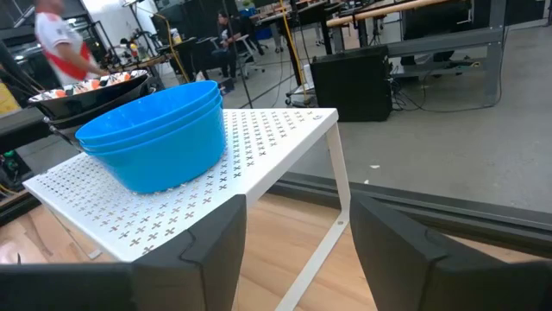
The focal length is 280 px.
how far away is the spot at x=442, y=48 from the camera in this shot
Looks like 228.6 cm.

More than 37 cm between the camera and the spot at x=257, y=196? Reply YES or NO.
NO

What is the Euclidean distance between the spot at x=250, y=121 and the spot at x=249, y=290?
It comes to 18.5 cm.

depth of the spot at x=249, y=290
Around 29.9 cm.

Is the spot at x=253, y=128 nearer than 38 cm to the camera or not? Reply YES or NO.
YES

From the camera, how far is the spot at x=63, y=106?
Somewhere near 27.1 cm.

